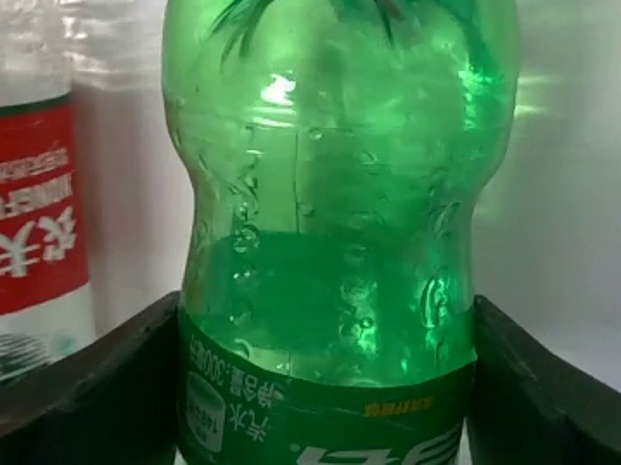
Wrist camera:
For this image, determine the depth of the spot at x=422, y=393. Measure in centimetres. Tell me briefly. 10.6 cm.
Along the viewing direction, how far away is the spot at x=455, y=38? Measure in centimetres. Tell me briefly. The spot at x=455, y=38 sits about 10.2 cm away.
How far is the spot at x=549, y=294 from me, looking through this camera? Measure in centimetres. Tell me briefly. Somewhere near 15.3 cm.
